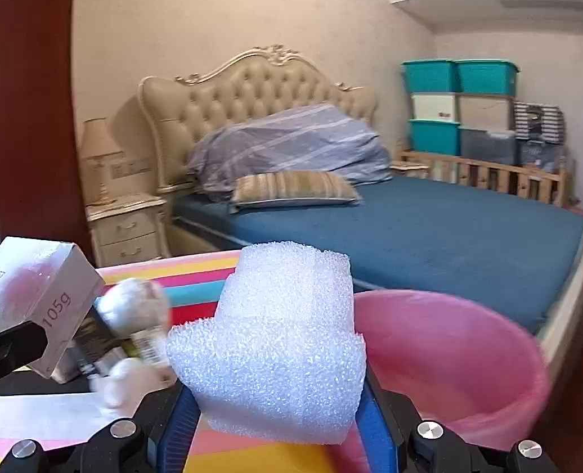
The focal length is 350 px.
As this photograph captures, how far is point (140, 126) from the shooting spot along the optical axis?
6.344 feet

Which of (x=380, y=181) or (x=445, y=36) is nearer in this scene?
(x=380, y=181)

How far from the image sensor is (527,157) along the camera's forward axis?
2.459m

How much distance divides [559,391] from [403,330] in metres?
1.322

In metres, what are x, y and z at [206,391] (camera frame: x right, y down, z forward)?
(-0.026, 0.047, 0.097)

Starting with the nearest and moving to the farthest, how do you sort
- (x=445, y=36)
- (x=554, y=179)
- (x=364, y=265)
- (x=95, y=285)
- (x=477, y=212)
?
(x=95, y=285) → (x=364, y=265) → (x=477, y=212) → (x=554, y=179) → (x=445, y=36)

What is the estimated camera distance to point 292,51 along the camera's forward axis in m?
2.404

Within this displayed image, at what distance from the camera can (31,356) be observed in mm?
117

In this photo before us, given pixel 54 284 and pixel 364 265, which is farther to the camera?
pixel 364 265

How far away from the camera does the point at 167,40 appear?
75.36 inches

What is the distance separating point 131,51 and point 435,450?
7.734 ft

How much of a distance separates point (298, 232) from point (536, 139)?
249.6 cm

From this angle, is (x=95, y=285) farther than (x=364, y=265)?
No

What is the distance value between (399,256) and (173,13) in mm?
2135

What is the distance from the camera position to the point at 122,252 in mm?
1675

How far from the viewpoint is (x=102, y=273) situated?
55.1 centimetres

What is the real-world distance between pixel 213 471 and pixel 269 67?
8.236ft

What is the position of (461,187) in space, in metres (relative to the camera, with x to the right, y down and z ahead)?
(1.073, -0.333, 2.007)

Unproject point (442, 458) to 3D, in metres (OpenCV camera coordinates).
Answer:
(0.034, 0.047, 0.060)

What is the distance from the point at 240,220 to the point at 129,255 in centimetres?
72.5

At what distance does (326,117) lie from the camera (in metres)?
2.129

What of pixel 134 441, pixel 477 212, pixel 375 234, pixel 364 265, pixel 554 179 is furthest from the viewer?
pixel 554 179

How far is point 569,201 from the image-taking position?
2.496 metres
